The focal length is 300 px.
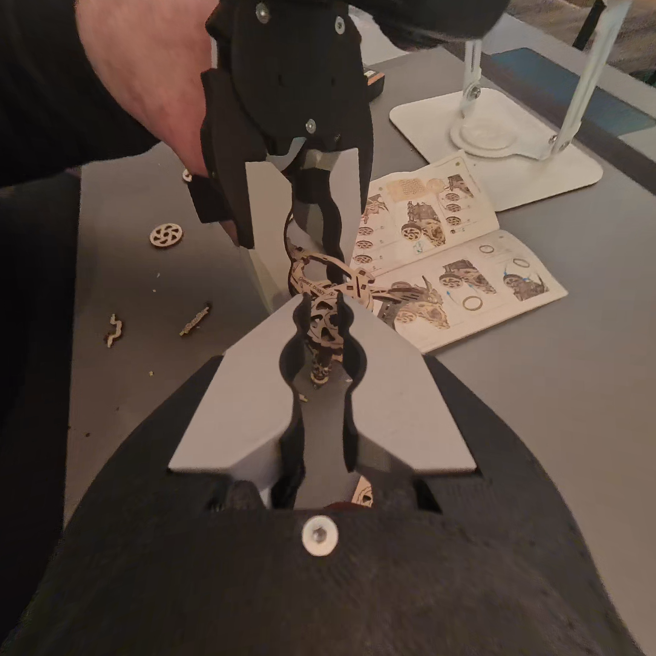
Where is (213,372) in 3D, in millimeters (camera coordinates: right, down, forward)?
(-33, 13, 87)

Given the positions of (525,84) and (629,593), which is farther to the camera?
(525,84)

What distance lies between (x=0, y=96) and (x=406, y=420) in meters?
0.264

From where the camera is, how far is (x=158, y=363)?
0.239 meters

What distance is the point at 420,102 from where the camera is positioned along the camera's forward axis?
0.417m

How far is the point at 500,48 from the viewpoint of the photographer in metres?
0.502

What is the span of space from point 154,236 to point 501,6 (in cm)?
31.3

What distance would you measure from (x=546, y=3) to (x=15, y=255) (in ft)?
12.123

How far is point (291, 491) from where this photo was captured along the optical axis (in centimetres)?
19.2

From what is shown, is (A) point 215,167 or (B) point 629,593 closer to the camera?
(A) point 215,167

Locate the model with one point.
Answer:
[314, 277]

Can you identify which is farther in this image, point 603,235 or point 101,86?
point 603,235

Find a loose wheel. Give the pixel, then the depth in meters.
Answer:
(166, 235), 0.308 meters

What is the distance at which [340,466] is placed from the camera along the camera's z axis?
7.86 inches

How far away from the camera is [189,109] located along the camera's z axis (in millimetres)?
144

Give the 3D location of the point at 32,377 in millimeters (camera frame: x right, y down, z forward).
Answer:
(-231, 39, 233)

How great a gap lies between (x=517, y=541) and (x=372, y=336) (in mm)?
63

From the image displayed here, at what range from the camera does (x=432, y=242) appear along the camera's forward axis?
0.285m

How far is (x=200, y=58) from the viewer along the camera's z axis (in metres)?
0.140
